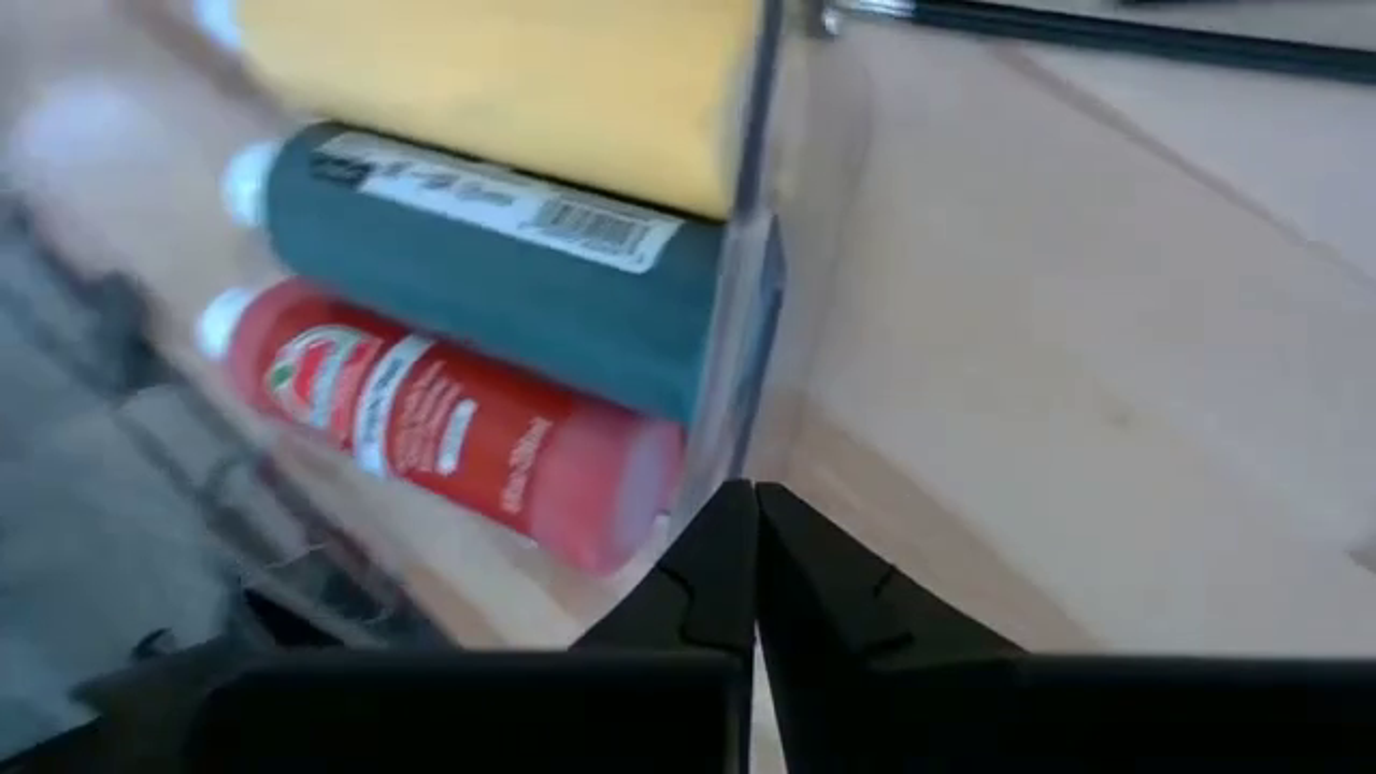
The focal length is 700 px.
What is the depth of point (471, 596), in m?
0.28
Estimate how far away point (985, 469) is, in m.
0.18
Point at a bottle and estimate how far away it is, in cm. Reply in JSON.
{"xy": [547, 459], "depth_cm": 17.7}
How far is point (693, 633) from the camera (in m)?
0.06
